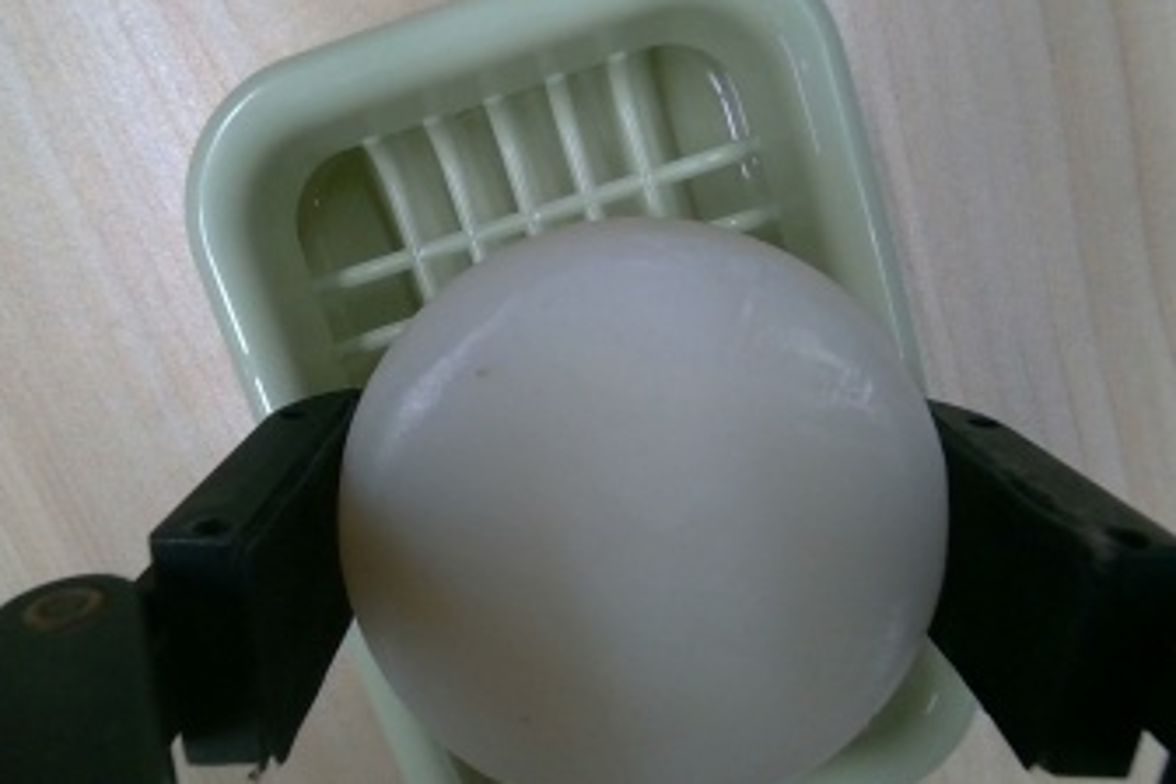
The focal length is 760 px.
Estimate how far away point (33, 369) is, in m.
0.13
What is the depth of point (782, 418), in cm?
7.1
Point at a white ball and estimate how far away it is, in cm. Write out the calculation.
Location: (645, 477)
Edge pixels: (344, 511), (943, 511)
Apparent span = 943 - 344 = 599 px
Actual span ~ 6.0 cm
Distance from the camera = focal length * actual span / apparent span = 760 * 6.0 / 599 = 7.6 cm
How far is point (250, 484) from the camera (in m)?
0.07
